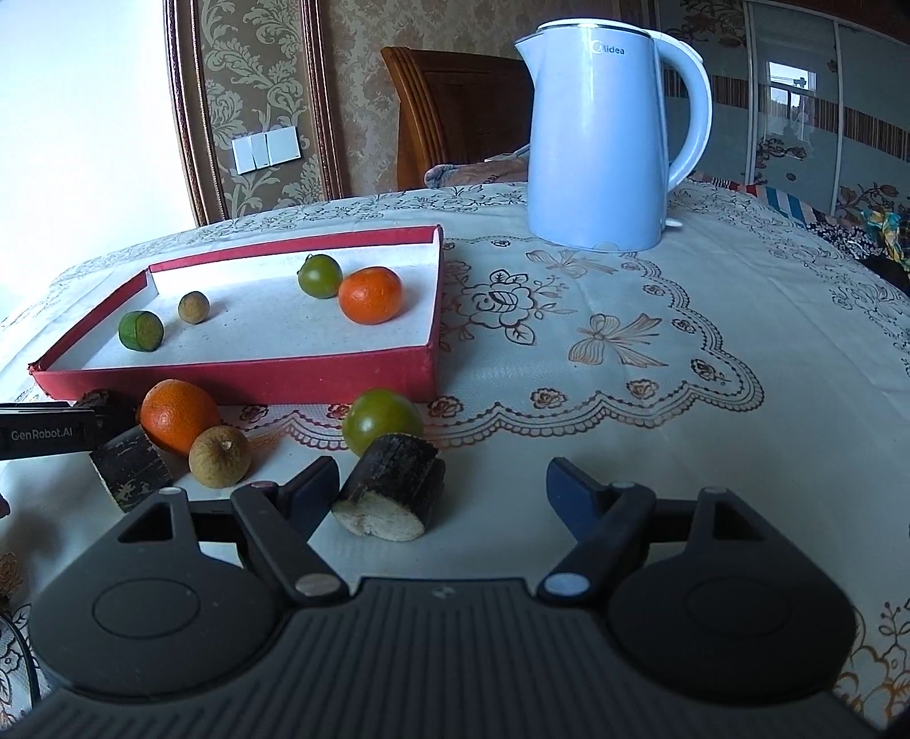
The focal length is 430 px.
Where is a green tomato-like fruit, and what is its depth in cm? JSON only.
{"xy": [380, 411], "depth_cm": 17.0}
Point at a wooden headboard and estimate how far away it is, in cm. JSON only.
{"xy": [466, 106], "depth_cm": 119.9}
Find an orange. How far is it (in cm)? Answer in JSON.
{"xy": [175, 411], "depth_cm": 17.0}
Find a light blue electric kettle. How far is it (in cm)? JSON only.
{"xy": [602, 175], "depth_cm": 34.8}
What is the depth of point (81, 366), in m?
0.268
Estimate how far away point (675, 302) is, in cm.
28.1
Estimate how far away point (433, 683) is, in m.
0.038
